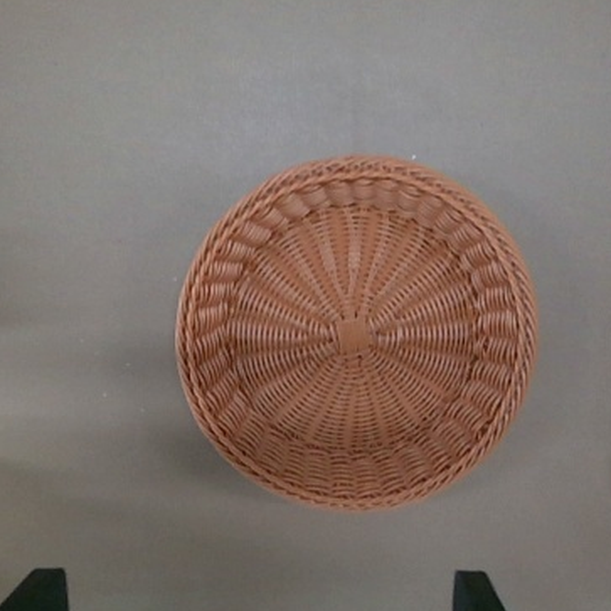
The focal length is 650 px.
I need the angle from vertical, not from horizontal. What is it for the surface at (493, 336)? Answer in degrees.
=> 32°
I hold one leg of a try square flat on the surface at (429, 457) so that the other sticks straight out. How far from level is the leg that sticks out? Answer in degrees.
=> 37°
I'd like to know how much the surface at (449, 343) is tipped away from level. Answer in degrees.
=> 6°
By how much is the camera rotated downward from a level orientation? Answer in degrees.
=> 82°
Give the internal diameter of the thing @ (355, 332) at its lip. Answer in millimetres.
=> 275 mm
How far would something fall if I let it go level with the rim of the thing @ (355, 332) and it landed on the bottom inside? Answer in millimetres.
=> 48 mm
